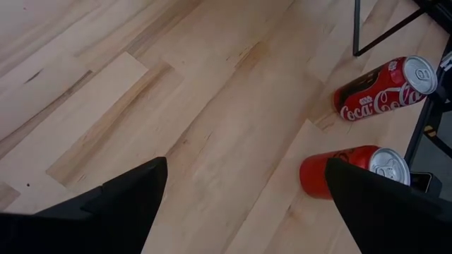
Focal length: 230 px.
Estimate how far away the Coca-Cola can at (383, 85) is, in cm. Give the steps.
Physical span ≈ 6.1 cm
Opposite edges: (378, 67), (390, 110)
Span in pixels = √((390 - 378)² + (110 - 67)²) = 45 px
Distance from the camera = focal length × physical span / span in pixels = 230 × 6.1 / 45 = 31.2 cm
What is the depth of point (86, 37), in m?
0.305
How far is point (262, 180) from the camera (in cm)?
32.7
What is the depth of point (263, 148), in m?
0.339
